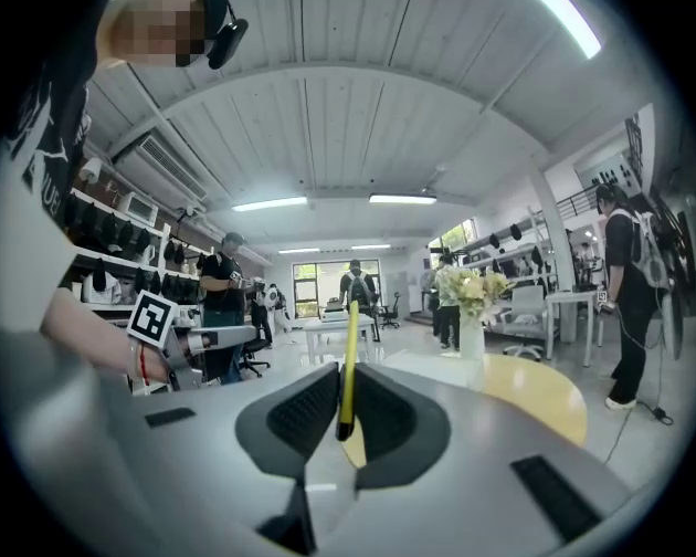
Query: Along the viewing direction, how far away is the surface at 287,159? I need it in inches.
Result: approx. 81.7 in
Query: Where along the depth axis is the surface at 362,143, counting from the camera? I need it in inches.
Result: approx. 75.3 in
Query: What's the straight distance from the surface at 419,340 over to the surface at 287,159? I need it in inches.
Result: approx. 163.2 in
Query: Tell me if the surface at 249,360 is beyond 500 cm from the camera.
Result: no
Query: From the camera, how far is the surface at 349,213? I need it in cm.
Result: approx. 386.8 cm
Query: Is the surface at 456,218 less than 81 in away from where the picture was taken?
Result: no
